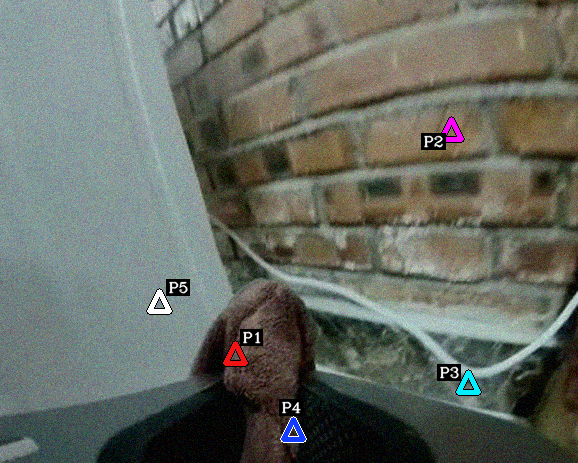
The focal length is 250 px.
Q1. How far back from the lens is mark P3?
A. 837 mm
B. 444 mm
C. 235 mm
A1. C

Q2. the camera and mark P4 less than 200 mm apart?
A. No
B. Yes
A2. B

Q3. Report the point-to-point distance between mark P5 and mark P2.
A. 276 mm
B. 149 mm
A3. A

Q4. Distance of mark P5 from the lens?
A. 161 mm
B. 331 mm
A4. A

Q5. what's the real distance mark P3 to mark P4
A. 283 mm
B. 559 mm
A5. A

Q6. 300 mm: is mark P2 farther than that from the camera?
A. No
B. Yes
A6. A

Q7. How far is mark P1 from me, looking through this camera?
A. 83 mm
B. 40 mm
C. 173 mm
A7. A

